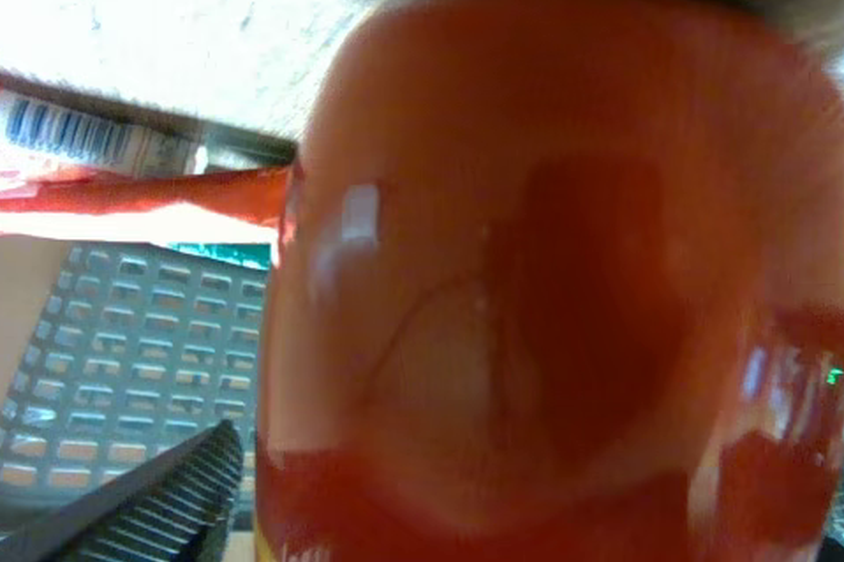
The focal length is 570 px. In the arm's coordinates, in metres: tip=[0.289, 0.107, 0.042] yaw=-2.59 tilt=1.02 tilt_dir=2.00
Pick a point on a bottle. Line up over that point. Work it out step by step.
Bottle: at (559, 347)
Where the gripper would land: (570, 134)
Error right in the image ≈ 0.001 m
Error up in the image ≈ 0.042 m (as if seen from straight overhead; perspective puts the point's pixel below the landing spot)
Image right, in the arm's axes = (cos(yaw), sin(yaw)) = (cos(-2.59), sin(-2.59)) = (-0.852, -0.524)
Image up, in the arm's axes = (-sin(yaw), cos(yaw)) = (0.524, -0.852)
Move = error right * image right + error up * image up = 0.001 * (-0.852, -0.524) + 0.042 * (0.524, -0.852) = (0.021, -0.036) m
Target = tip + move = (0.289, 0.107) + (0.021, -0.036) = (0.310, 0.071) m
Length of the move = sqrt(0.021^2 + (-0.036)^2) = 0.042 m
Lined up already (within 0.02 m)? 0.042 >= 0.02, so no
